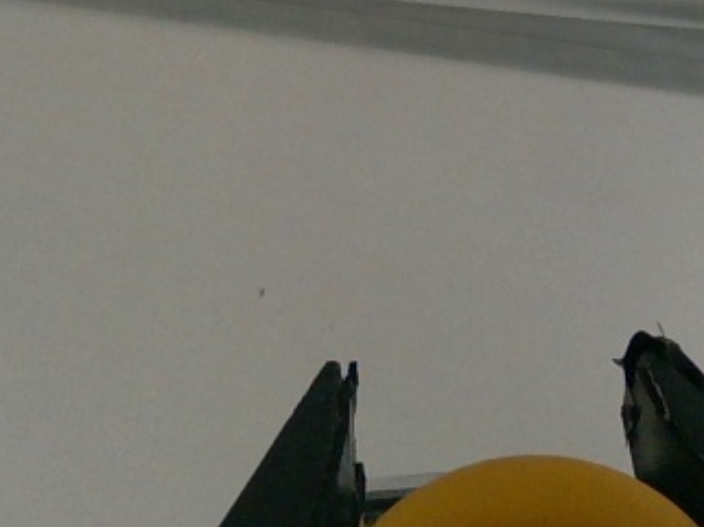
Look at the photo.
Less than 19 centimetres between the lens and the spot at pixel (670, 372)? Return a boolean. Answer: True
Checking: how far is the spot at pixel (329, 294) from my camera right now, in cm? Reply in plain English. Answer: The estimated depth of the spot at pixel (329, 294) from the camera is 78.6 centimetres.
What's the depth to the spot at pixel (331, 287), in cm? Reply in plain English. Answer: The spot at pixel (331, 287) sits 78.6 centimetres from the camera.
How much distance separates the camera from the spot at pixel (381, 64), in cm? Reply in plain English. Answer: By my estimate, the spot at pixel (381, 64) is 79.3 centimetres from the camera.
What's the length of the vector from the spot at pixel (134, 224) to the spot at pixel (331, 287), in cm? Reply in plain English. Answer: The distance from the spot at pixel (134, 224) to the spot at pixel (331, 287) is 18.7 centimetres.
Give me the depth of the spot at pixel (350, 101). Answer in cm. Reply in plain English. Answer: Along the camera's viewing axis, the spot at pixel (350, 101) is 79.3 centimetres out.
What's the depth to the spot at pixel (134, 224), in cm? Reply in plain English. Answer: The distance between the lens and the spot at pixel (134, 224) is 79.6 centimetres.
